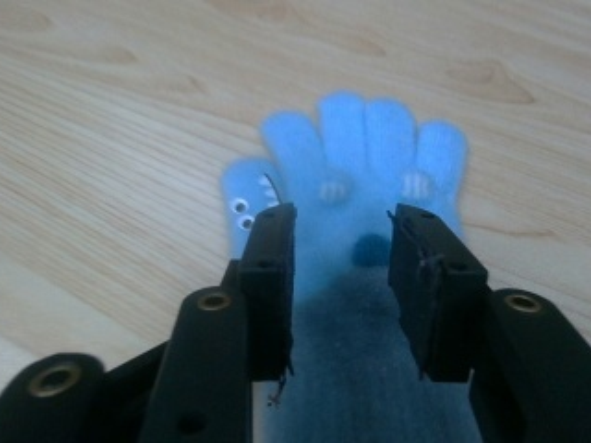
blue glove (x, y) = (366, 174)
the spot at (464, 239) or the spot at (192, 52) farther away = the spot at (192, 52)
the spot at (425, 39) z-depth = 18.6 centimeters
